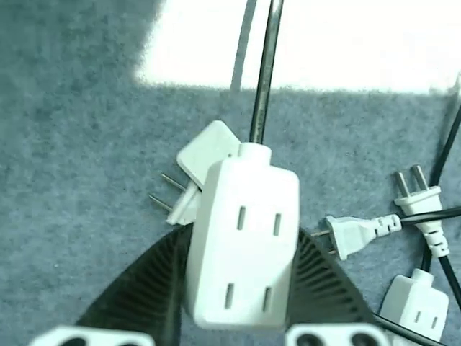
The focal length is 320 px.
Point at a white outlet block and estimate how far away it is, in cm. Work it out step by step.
Location: (245, 274)
Edge pixels: (230, 329), (259, 144)
Size in the image = sqrt((259 - 230)**2 + (329 - 144)**2) = 187 px
Real size ~ 5.9 cm
Distance from the camera = focal length * real size / size in the image = 320 * 5.9 / 187 = 10.1 cm
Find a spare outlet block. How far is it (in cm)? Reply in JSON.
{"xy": [418, 312], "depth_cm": 19.3}
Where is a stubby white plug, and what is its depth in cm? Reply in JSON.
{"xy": [205, 154], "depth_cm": 16.6}
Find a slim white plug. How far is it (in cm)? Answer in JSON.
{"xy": [356, 232], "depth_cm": 19.2}
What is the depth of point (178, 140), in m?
0.18
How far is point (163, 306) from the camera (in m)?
0.09
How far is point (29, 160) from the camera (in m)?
0.17
